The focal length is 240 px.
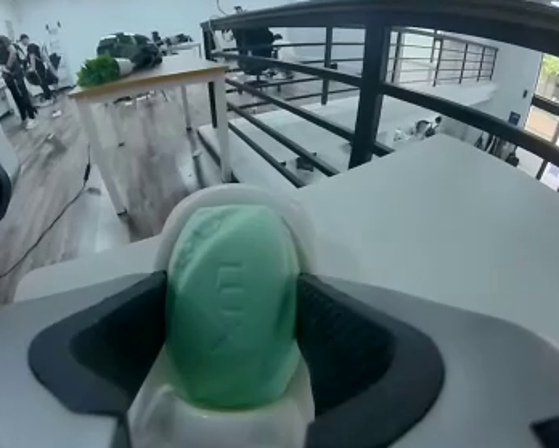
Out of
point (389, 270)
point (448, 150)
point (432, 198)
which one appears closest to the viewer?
point (389, 270)

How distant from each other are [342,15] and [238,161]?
3.989 feet

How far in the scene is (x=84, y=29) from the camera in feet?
9.94

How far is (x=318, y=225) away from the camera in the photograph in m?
0.23

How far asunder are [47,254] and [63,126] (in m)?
2.65

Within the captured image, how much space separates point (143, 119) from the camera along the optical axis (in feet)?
8.12

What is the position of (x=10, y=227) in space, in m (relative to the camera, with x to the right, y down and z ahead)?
(-1.972, 0.171, 1.184)

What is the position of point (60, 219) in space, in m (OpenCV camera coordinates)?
(-1.518, 0.055, 1.309)

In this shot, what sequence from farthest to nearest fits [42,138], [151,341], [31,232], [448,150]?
[42,138] > [31,232] > [448,150] > [151,341]

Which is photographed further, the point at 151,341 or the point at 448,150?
the point at 448,150

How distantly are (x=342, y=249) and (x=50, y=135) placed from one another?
152.30 inches

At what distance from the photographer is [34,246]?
1.13 m

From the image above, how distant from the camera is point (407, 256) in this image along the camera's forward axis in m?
0.21

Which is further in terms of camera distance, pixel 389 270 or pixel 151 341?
pixel 389 270

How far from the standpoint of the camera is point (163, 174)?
1.69 meters

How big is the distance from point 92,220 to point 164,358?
1.70 meters

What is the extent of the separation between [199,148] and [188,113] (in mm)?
571

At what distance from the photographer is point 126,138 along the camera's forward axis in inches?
83.61

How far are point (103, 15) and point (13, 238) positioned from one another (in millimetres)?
5309

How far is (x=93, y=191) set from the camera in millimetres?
1527

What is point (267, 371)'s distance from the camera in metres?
0.10

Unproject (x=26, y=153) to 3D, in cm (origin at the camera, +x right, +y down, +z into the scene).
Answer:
(-307.0, -67.9, 190.6)

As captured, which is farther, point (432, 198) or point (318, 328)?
point (432, 198)
